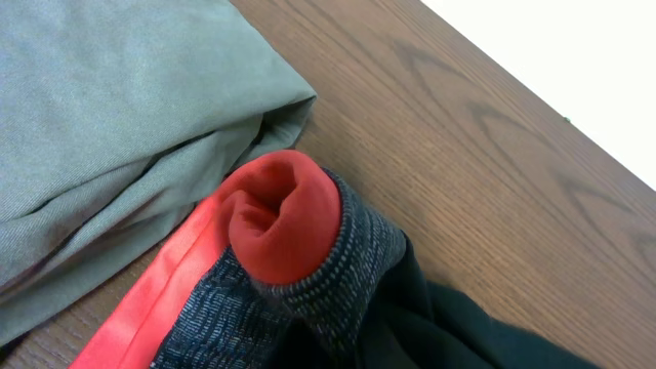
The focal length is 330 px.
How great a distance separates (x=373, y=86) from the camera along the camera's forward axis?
269 mm

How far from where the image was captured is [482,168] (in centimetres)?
27.7

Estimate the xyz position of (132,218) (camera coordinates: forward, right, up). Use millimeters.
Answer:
(114, -69, -12)

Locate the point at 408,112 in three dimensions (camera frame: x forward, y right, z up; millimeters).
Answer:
(272, 63, 60)

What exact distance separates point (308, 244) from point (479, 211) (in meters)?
0.214

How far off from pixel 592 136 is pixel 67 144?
0.460 m

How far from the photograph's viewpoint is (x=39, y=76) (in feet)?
0.323

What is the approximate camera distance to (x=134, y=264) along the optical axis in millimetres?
148

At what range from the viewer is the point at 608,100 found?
0.338 meters

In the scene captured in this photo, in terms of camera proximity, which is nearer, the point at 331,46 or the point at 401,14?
the point at 331,46

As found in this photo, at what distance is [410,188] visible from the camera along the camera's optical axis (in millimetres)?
236

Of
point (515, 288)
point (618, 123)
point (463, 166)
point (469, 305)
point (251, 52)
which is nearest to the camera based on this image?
point (251, 52)

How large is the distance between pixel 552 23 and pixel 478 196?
0.655ft

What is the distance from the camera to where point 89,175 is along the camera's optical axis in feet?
0.306

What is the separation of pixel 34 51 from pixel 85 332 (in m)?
0.104

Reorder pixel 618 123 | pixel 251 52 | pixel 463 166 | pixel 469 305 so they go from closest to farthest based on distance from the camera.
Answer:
1. pixel 251 52
2. pixel 469 305
3. pixel 463 166
4. pixel 618 123

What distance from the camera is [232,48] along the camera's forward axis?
5.57 inches

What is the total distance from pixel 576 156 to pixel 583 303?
16.3 cm

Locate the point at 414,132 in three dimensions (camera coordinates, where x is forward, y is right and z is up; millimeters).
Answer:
(264, 66, 42)

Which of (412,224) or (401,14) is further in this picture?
(401,14)

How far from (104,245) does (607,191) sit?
427 millimetres

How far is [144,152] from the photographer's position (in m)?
0.103

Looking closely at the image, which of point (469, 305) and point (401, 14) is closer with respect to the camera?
point (469, 305)
